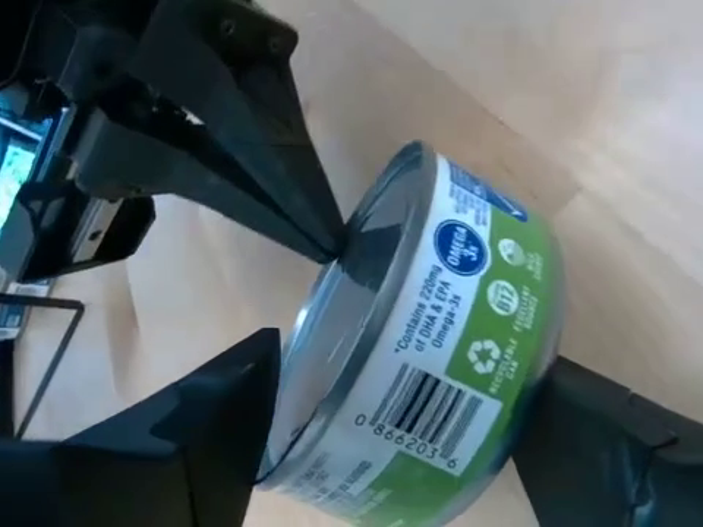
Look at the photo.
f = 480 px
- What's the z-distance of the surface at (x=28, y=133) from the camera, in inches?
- Close to 67.8in.
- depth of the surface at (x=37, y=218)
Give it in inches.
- The surface at (x=37, y=218) sits about 6.3in away.
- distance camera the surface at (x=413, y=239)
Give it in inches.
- Depth: 3.4in.
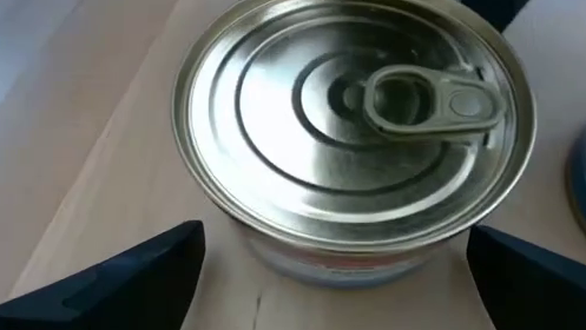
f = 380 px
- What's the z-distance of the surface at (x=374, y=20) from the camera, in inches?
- Close to 4.2in.
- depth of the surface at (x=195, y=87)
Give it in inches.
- The surface at (x=195, y=87) sits about 3.7in away.
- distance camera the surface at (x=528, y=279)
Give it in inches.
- Depth: 3.2in.
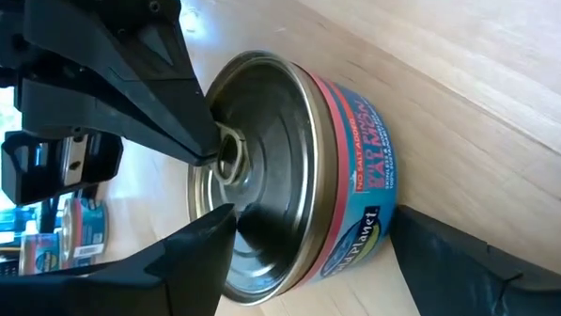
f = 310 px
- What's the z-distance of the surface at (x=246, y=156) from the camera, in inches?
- Close to 4.1in.
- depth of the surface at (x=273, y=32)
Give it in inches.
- The surface at (x=273, y=32) sits about 6.4in away.
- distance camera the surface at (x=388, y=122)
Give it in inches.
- Depth: 4.3in.
